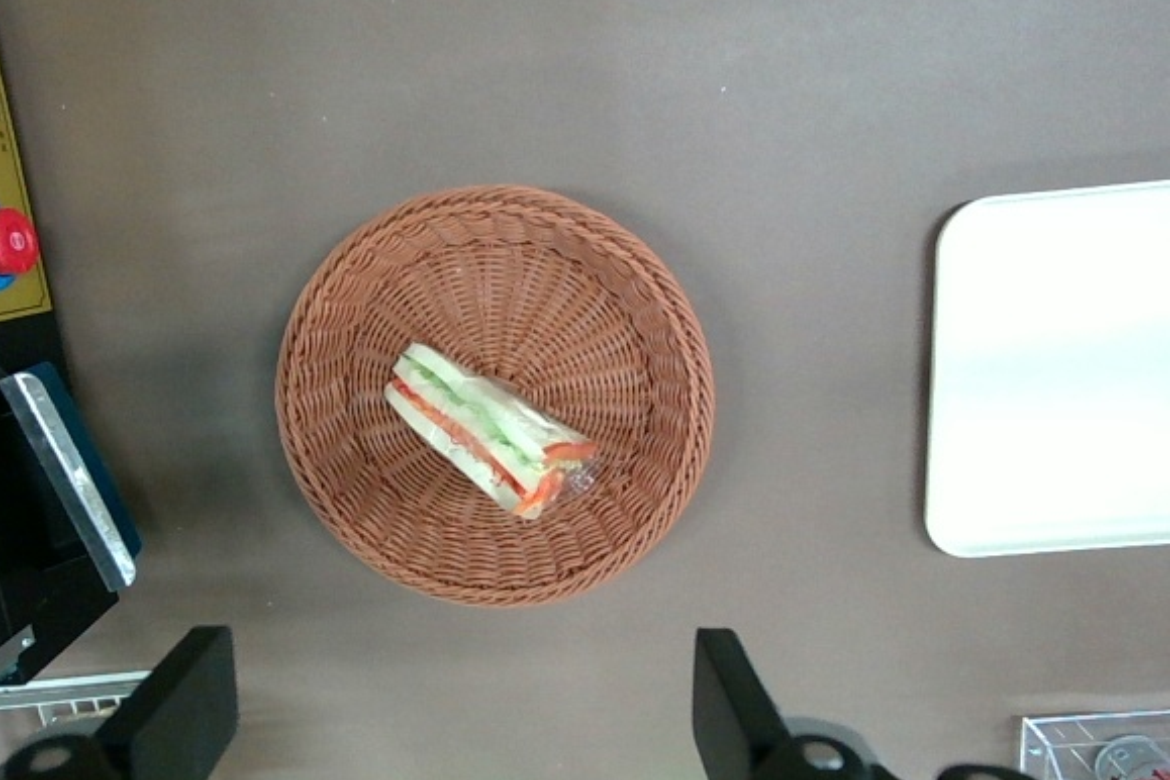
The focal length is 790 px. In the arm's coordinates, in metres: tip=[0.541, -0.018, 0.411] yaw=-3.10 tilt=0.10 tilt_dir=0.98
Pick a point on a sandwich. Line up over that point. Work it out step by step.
Sandwich: pixel (483, 427)
Spot straight below the gripper: (539, 327)
Gap right in the picture ≈ -0.032 m
Gap up in the picture ≈ -0.050 m
Picture right, in the arm's axes = (cos(yaw), sin(yaw)) = (cos(-3.10), sin(-3.10)) = (-0.999, -0.042)
Picture up, in the arm's axes = (-sin(yaw), cos(yaw)) = (0.042, -0.999)
Move = gap right * picture right + gap up * picture up = -0.032 * (-0.999, -0.042) + (-0.050) * (0.042, -0.999) = (0.030, 0.051) m
New position = tip + move = (0.541, -0.018) + (0.030, 0.051) = (0.571, 0.033) m
Length of the move = sqrt(0.030^2 + 0.051^2) = 0.059 m
Lined up before the move (within 0.02 m)? 0.059 >= 0.02, so no
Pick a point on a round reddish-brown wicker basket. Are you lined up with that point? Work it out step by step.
Round reddish-brown wicker basket: pixel (348, 308)
Spot straight below the gripper: (539, 327)
Gap right in the picture ≈ -0.129 m
Gap up in the picture ≈ 0.016 m
Picture right, in the arm's axes = (cos(yaw), sin(yaw)) = (cos(-3.10), sin(-3.10)) = (-0.999, -0.042)
Picture up, in the arm's axes = (-sin(yaw), cos(yaw)) = (0.042, -0.999)
Move = gap right * picture right + gap up * picture up = -0.129 * (-0.999, -0.042) + 0.016 * (0.042, -0.999) = (0.130, -0.011) m
New position = tip + move = (0.541, -0.018) + (0.130, -0.011) = (0.671, -0.029) m
Length of the move = sqrt(0.130^2 + (-0.011)^2) = 0.130 m
Lined up (within 0.02 m)? 0.130 >= 0.02, so no
